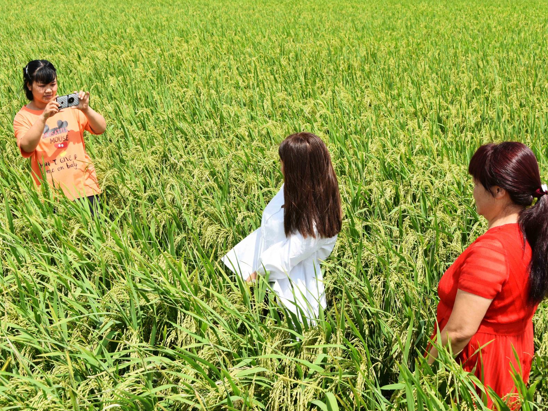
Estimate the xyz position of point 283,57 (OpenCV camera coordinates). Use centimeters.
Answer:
(14, -219, 712)

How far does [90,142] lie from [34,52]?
16.9 feet

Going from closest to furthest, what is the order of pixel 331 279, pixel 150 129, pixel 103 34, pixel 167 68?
1. pixel 331 279
2. pixel 150 129
3. pixel 167 68
4. pixel 103 34

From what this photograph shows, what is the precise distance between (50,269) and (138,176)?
1.21m

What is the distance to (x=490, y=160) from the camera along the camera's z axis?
4.74ft

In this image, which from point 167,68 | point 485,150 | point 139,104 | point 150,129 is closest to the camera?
point 485,150

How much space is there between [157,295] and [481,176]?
1329 millimetres

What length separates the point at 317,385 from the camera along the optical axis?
65.0 inches

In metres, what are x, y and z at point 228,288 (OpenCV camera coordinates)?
(-0.21, 0.38, 2.18)

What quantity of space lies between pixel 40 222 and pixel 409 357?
2002 millimetres

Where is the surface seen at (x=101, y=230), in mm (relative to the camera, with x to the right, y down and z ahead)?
(-916, 133, 2537)

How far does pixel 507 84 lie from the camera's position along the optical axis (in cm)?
528

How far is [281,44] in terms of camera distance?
823 cm

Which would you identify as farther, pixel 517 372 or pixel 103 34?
pixel 103 34

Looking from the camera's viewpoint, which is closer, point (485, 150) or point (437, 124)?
point (485, 150)

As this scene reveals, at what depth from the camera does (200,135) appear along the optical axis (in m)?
3.95

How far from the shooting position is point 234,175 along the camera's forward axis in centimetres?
333

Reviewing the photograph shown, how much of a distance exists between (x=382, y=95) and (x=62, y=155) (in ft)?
9.82

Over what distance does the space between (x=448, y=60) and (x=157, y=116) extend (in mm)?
4488

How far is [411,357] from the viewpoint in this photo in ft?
6.57

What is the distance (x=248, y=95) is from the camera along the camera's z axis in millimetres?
5067

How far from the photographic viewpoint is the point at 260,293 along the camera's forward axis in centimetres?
200

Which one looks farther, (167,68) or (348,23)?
(348,23)
